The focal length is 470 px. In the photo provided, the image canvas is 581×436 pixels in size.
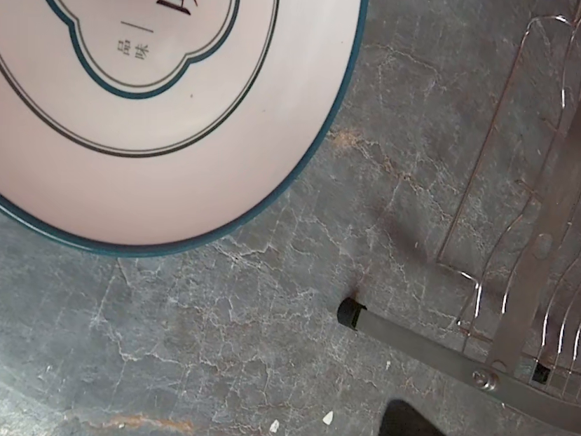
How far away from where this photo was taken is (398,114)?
0.315 metres

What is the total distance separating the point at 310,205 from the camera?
279 millimetres

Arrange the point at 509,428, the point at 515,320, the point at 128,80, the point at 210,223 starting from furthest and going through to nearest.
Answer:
1. the point at 509,428
2. the point at 515,320
3. the point at 210,223
4. the point at 128,80

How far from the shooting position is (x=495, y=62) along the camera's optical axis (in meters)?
0.378

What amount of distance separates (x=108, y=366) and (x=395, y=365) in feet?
0.753

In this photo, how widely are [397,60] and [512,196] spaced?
0.190m

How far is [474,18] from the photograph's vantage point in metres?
0.348

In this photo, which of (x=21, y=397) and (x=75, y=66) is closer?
(x=75, y=66)

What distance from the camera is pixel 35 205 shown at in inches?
5.43

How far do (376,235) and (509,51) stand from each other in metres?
0.170

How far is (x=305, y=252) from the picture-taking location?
285 millimetres

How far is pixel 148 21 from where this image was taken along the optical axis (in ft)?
0.546

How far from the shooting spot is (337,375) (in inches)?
13.19

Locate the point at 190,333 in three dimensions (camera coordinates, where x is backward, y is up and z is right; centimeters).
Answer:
(-23.9, -5.4, -5.1)

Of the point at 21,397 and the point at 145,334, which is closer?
the point at 21,397

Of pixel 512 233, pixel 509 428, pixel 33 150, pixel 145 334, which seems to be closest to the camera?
pixel 33 150

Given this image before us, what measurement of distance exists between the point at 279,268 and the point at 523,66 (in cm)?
25.7

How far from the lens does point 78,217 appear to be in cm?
15.1

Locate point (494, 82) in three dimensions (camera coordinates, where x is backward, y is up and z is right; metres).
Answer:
(-0.384, 0.093, 0.135)

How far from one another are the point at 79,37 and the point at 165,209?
0.224ft

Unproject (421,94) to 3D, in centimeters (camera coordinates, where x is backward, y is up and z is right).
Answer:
(-32.6, 7.4, 7.6)

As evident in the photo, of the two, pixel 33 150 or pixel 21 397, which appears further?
pixel 21 397

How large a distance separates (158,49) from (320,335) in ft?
0.653
